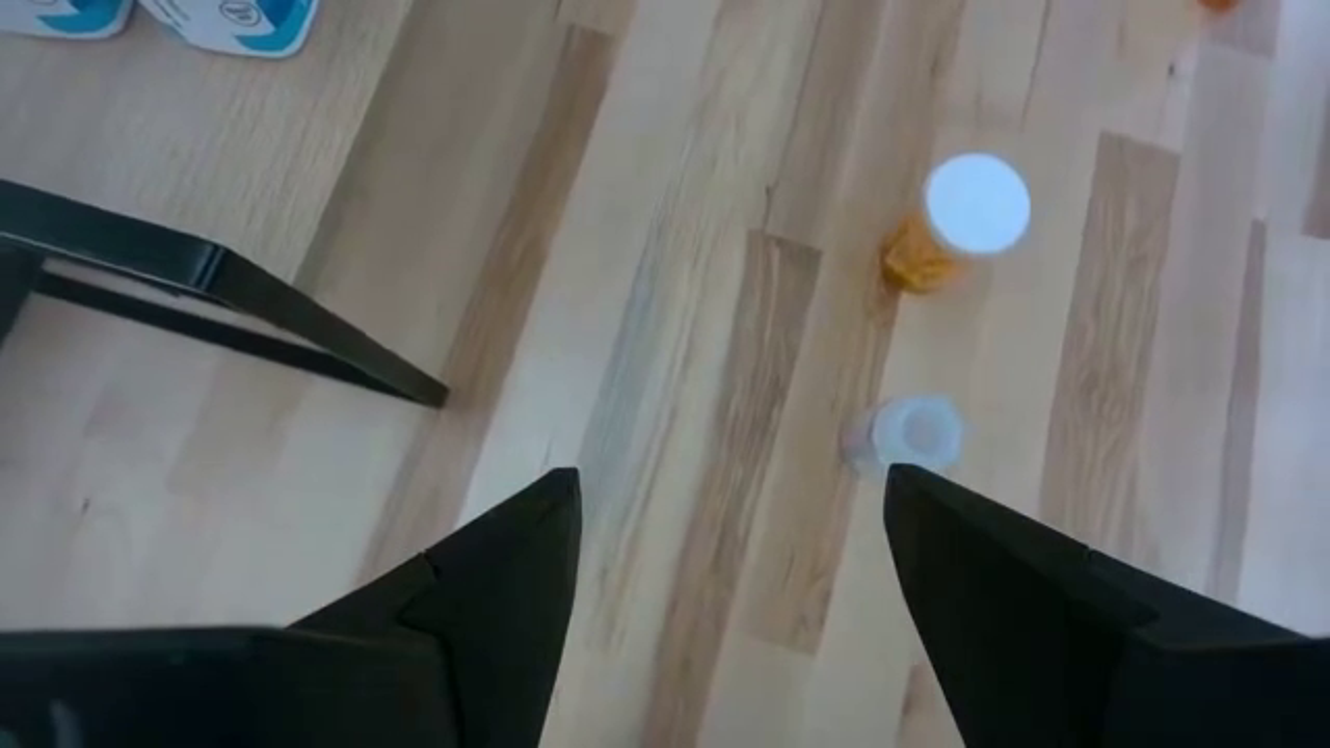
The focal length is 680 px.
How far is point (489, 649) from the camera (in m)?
0.068
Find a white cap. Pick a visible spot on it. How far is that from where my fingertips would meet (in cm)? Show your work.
Where the fingertips would meet: pixel (733, 499), depth ≈ 11.0 cm
White cap: pixel (977, 194), depth ≈ 28.2 cm
Ahead = object depth - fingertip depth = 28.2 - 11.0 = 17.2 cm
Right of the fingertips ≈ 11.9 cm
Down from the fingertips ≈ -9.8 cm
Distance = √(ahead² + right² + down²) = √(17.2² + 11.9² + (-9.8)²) = 23.1 cm
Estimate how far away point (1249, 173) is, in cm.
36.7
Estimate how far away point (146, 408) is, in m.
0.310
